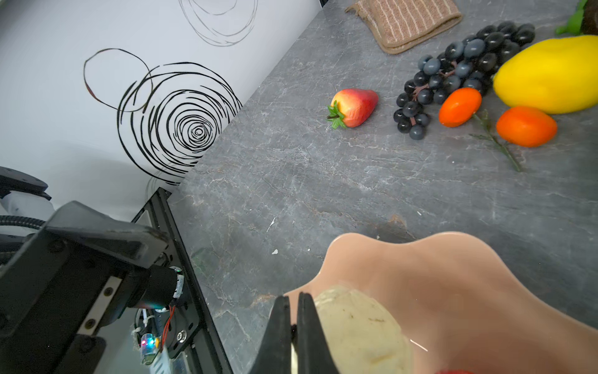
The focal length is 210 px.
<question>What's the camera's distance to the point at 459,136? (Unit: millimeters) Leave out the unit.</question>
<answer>259</answer>
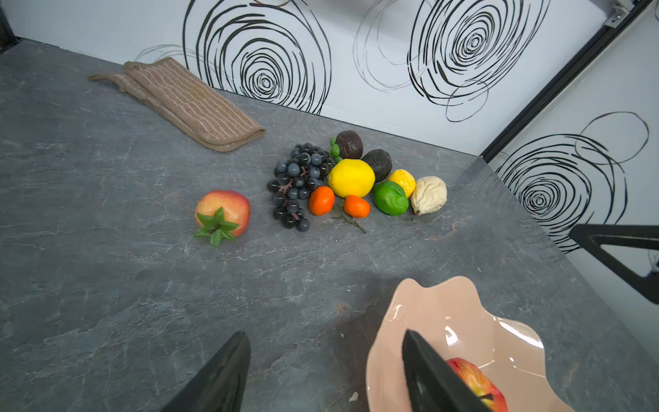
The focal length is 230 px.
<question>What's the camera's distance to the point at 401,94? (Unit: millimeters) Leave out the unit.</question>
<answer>617</answer>
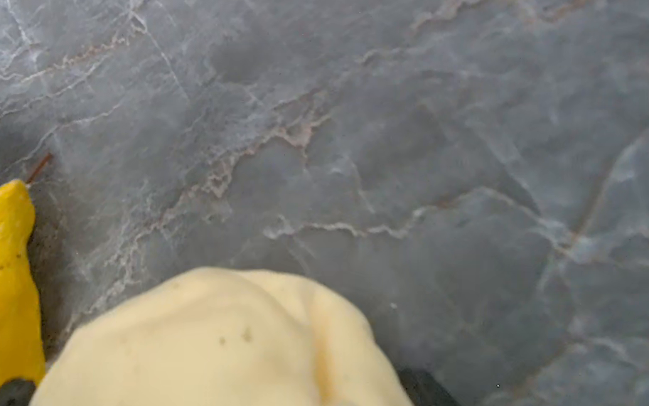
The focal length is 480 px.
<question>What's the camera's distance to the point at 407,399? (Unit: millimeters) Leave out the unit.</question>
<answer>92</answer>
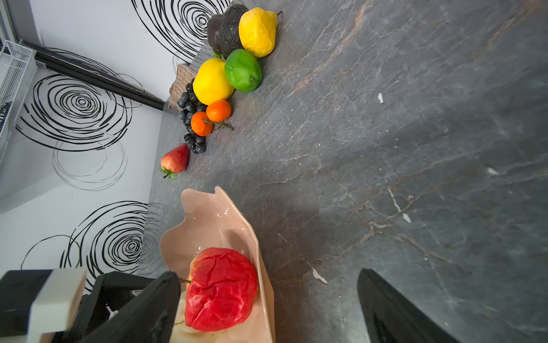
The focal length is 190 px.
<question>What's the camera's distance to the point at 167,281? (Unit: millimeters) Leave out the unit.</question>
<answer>85</answer>
